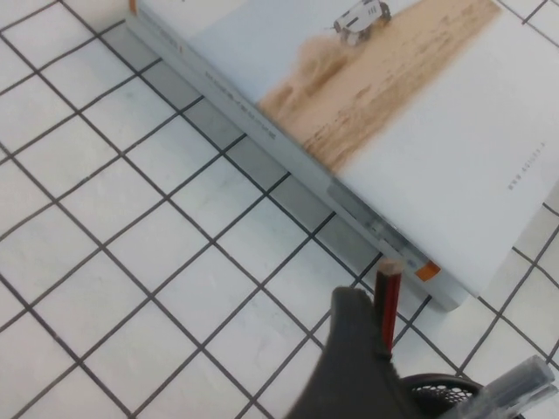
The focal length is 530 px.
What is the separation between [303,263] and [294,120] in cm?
8.7

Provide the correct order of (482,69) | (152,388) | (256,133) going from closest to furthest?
(152,388)
(256,133)
(482,69)

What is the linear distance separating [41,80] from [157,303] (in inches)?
6.38

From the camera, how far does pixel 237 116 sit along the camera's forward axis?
342mm

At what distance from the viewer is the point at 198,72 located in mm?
340

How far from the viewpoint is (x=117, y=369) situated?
27.3 centimetres

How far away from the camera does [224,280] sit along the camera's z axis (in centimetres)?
30.4

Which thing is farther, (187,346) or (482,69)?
(482,69)

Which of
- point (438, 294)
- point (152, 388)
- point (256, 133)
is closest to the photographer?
point (152, 388)

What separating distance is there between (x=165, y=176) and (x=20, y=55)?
0.123 metres

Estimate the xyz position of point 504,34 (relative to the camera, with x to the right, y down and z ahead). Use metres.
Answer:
(0.166, -0.132, 0.384)

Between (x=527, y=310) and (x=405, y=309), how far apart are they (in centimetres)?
8.2

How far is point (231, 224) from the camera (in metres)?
0.320

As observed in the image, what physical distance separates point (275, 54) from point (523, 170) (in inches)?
6.77

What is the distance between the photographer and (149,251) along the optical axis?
302mm

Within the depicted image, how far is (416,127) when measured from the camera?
0.332 metres

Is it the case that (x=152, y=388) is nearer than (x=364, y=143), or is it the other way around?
(x=152, y=388)

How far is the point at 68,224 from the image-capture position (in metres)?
0.300

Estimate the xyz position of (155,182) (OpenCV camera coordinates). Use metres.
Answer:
(-0.072, -0.021, 0.321)

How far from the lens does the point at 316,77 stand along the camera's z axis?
0.334 m

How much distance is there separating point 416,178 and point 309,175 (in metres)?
0.064

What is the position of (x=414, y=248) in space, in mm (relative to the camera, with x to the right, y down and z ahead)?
(80, 18, 304)

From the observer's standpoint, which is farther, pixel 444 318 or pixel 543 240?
pixel 543 240
